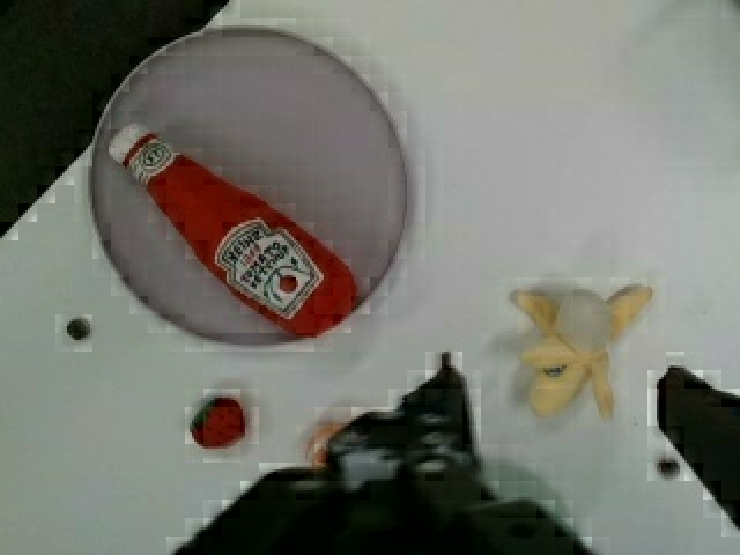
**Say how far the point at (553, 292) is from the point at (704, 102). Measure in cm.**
20.3cm

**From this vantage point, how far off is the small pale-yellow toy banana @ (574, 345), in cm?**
57.1cm

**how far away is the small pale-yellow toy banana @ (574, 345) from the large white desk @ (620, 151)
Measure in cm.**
16.5cm

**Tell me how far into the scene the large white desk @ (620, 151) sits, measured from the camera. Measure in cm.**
57.7cm

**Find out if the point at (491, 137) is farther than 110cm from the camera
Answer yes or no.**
no

